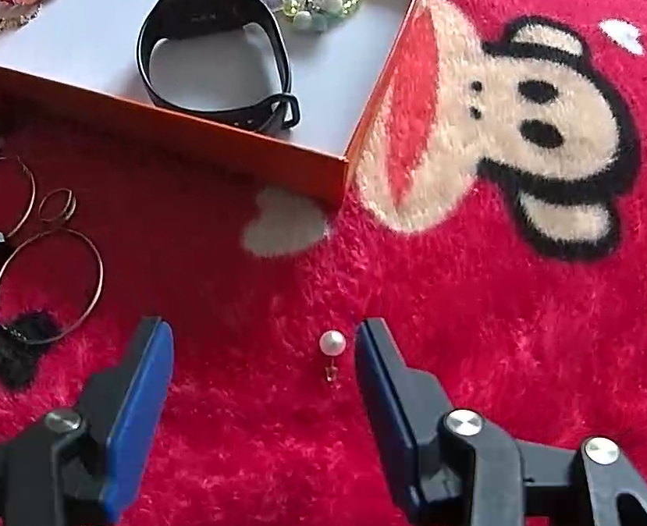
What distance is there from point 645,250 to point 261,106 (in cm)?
16.0

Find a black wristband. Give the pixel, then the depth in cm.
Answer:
(217, 56), 20.4 cm

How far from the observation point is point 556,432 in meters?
0.133

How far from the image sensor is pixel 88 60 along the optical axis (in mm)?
204

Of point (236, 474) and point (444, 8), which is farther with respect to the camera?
point (444, 8)

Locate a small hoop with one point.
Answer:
(57, 204)

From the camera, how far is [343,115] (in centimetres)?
18.9

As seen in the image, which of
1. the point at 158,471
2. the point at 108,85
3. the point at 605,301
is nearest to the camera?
the point at 158,471

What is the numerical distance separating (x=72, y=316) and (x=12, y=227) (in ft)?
0.173

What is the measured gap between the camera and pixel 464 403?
0.458 feet

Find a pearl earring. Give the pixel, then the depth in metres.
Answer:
(334, 345), 0.149 metres

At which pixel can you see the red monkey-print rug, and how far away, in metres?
(502, 325), 0.151 metres

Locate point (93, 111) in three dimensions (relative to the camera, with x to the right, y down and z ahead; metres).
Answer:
(-0.093, -0.060, 0.171)

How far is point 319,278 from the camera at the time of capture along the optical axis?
0.162 metres

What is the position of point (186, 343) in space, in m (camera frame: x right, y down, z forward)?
(-0.044, 0.027, 0.150)

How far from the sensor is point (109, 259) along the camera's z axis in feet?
0.533

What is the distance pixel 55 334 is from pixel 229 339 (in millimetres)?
63

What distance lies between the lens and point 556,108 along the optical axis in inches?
7.51

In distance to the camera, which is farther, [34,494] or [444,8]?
[444,8]

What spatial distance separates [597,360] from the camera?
0.142m

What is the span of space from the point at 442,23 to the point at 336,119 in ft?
0.297
